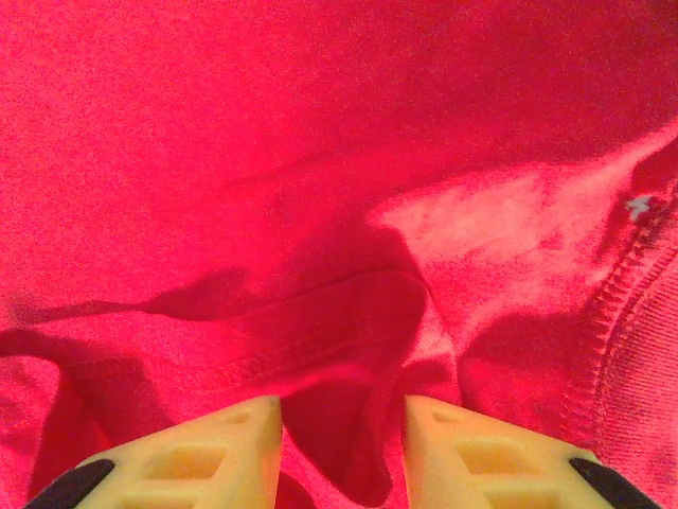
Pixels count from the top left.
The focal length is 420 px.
Q: lateral offset of the stitched hem at column 350, row 318 from the end effector's fingertips.
Answer:
right: 0.2 cm
How far forward must the end effector still travel before its fingertips draw even with the stitched hem at column 350, row 318?
Answer:
around 2.1 cm
